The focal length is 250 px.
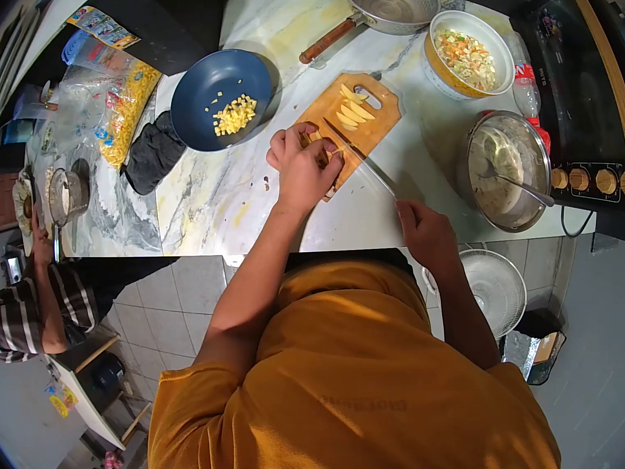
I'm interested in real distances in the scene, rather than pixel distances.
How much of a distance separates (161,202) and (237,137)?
22.0 centimetres

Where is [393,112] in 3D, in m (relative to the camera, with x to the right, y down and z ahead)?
(0.140, -0.213, 0.389)

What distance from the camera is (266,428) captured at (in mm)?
163

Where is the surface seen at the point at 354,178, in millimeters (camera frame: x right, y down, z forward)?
(71, -96, 426)

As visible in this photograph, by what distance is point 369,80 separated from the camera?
38.1 centimetres

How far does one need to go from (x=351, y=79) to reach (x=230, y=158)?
10.33 inches

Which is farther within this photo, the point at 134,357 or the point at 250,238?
the point at 134,357

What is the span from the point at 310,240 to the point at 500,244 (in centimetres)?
145.0

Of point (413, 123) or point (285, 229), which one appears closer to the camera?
point (285, 229)

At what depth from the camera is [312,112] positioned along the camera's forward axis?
0.398 m

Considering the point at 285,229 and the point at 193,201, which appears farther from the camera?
the point at 193,201

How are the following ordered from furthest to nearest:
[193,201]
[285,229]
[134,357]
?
[134,357] > [193,201] > [285,229]

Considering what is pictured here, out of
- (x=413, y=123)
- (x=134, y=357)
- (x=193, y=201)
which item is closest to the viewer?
(x=413, y=123)

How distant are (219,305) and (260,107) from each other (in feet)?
1.080

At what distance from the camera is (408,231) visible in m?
0.355

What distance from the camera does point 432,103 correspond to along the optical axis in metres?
0.392

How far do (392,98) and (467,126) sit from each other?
6.47 inches

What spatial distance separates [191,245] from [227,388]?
32.7 cm

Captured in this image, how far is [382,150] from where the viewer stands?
1.367 feet

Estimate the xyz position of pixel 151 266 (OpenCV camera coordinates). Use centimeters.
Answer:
(-87.1, 17.1, 115.6)

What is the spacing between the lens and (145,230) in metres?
0.482

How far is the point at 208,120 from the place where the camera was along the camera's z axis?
0.413 meters

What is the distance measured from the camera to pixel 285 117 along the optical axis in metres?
0.419
